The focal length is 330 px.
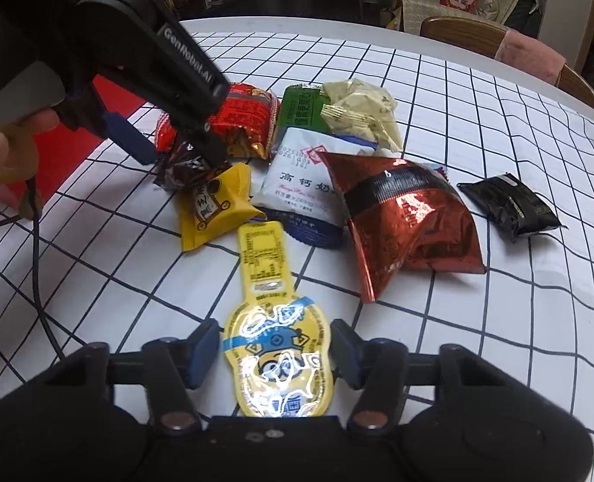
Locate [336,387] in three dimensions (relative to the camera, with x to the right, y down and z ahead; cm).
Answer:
(2.0, 7.2, 14.9)

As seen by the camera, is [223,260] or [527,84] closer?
[223,260]

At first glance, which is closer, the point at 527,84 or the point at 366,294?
the point at 366,294

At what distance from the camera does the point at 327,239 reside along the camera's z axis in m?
0.20

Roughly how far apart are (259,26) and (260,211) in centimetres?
46.8

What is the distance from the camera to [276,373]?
0.475ft

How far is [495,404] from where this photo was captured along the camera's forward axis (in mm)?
55

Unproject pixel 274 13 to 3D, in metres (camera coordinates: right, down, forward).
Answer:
(-0.198, -2.471, 2.912)

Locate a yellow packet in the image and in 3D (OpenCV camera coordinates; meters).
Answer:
[217,210], at (-0.049, -0.019, 0.196)

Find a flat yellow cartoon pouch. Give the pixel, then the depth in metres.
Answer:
(278,346), 0.152 metres

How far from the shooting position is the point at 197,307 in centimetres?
18.0

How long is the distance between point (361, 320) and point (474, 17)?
1964mm

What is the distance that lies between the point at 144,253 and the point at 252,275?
0.09 metres

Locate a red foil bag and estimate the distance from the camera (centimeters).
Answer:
(410, 215), 15.3 centimeters

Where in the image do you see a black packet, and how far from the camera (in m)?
(511, 206), 0.196 m

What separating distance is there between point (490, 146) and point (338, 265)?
0.22 meters

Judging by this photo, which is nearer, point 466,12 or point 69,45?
point 69,45

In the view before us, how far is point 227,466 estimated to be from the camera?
0.04 meters

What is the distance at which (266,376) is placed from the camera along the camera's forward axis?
0.473 feet

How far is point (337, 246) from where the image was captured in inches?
8.07

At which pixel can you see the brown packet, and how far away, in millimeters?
[184,171], 204 millimeters

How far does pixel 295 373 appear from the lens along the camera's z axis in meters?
0.14
